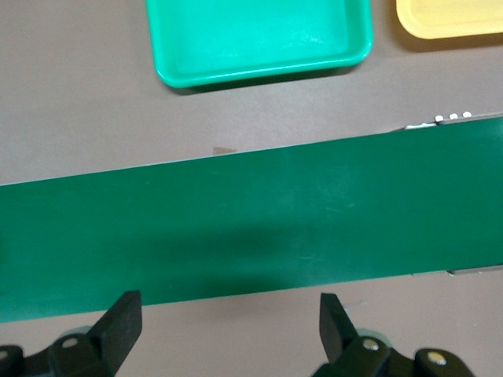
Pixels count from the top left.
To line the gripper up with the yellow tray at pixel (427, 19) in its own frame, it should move 221 mm right and 240 mm up.
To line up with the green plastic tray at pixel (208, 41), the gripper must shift left.
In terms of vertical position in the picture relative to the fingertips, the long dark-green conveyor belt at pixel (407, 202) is further up.
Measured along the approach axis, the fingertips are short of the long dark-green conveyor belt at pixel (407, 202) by 148 mm.
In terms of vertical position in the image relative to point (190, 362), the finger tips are further up.
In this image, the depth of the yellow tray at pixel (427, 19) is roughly 360 mm.
